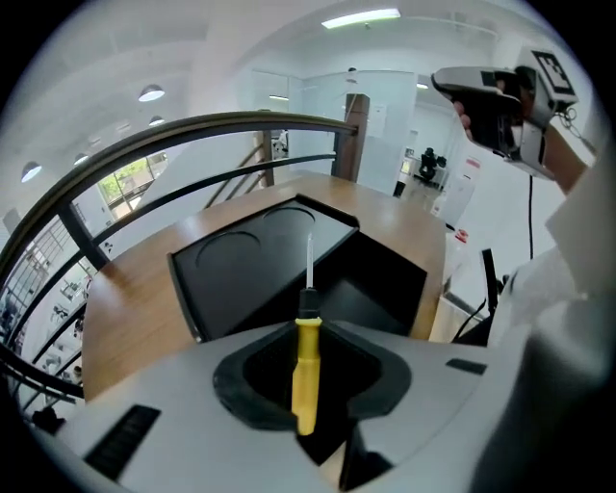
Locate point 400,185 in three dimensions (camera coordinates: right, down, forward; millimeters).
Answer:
(2025, -1341, 2659)

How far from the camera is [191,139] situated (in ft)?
1.03

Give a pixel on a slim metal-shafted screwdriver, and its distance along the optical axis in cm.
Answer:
(305, 371), 9.0 cm

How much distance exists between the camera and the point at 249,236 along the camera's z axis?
178 mm

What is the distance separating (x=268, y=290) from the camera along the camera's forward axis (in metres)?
0.12

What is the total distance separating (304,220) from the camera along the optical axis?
20.9 cm

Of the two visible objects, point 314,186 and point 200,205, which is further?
point 200,205

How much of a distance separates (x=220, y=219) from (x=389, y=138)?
11.048 feet

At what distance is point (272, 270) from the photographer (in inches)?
5.52

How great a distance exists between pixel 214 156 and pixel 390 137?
309.6 centimetres

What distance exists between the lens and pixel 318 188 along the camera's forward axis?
518 mm

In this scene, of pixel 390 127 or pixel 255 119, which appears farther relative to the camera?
pixel 390 127

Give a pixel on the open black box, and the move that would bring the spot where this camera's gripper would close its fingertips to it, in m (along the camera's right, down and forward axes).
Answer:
(251,264), offset (-0.065, -0.036, 0.034)

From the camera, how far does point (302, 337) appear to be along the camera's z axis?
0.312 feet

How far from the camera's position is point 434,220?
37.7 centimetres

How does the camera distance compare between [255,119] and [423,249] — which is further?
[255,119]

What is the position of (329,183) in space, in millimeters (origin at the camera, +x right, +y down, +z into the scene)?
(96, -268, 571)

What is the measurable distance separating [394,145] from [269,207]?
3315 millimetres

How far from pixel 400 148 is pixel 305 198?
3.24 meters
